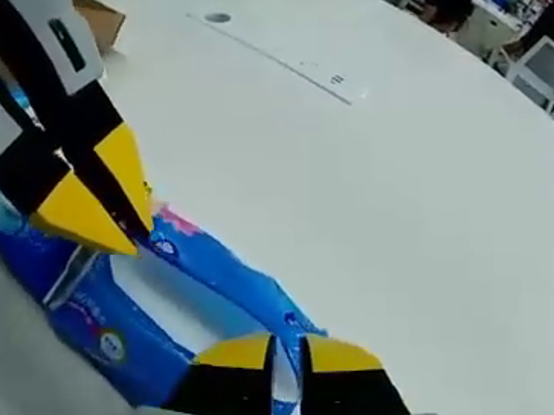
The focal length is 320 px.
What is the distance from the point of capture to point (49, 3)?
82 mm

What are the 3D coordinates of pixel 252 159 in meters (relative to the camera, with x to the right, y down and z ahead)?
(-0.021, -0.041, 0.277)

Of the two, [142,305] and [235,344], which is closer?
[235,344]

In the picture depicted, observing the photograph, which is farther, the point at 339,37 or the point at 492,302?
the point at 339,37

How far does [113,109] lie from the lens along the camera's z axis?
11.2 centimetres

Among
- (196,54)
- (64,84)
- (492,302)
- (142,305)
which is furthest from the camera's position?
(196,54)

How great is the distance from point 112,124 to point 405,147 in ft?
1.032

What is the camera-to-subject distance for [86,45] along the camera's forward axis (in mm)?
100

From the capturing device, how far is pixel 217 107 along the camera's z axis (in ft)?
0.999

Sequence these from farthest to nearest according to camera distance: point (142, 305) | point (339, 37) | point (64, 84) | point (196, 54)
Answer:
point (339, 37) → point (196, 54) → point (142, 305) → point (64, 84)

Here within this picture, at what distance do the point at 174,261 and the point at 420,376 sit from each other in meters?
0.187

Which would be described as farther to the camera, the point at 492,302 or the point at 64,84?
the point at 492,302

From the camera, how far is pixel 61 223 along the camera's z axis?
0.302 feet

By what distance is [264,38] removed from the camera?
0.415 metres

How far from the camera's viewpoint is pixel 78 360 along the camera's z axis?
15.3 centimetres

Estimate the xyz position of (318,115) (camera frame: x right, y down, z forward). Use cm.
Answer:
(4.4, -9.9, 33.5)

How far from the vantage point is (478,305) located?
0.240 meters

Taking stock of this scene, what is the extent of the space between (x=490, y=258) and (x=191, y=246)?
0.288 m

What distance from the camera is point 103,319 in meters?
0.124

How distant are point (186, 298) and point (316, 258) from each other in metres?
0.121

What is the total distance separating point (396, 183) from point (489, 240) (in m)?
0.124

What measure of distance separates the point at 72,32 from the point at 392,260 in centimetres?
25.9

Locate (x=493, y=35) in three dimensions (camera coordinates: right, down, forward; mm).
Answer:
(1835, -1421, 1985)
